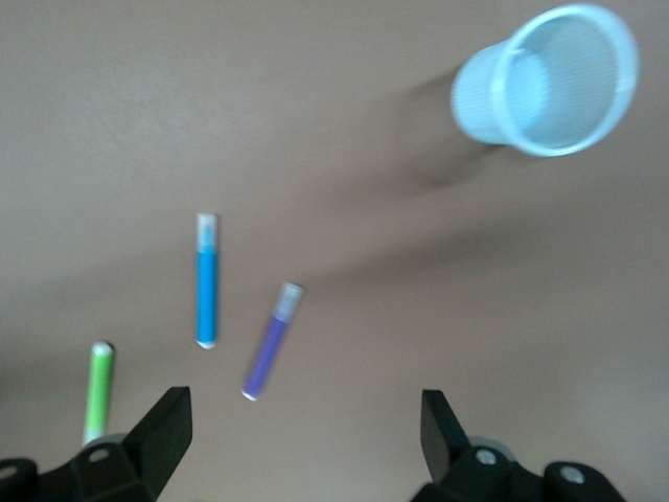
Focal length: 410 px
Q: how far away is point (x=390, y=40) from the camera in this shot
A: The camera is 33.5 cm from point (x=390, y=40).
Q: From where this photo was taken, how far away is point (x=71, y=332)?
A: Roughly 39.9 cm from the viewpoint.
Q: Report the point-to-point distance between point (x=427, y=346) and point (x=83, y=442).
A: My estimate is 38.5 cm.
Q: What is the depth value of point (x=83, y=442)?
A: About 43.5 cm.
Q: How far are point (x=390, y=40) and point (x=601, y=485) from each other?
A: It's about 33.5 cm.
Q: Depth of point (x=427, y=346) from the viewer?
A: The camera is 41.8 cm from point (x=427, y=346).
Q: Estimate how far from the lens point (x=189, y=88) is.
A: I'd say 34.0 cm.
